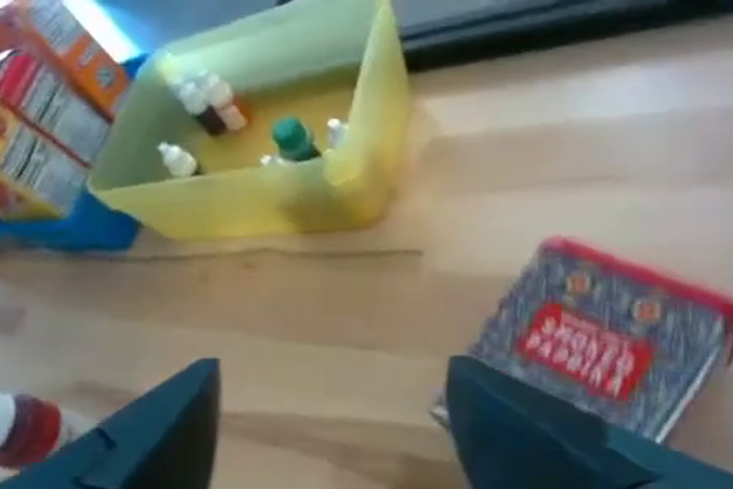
Prompt: Tell the distance of the fingers tips to the patterned tin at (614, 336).
Response: 111 millimeters

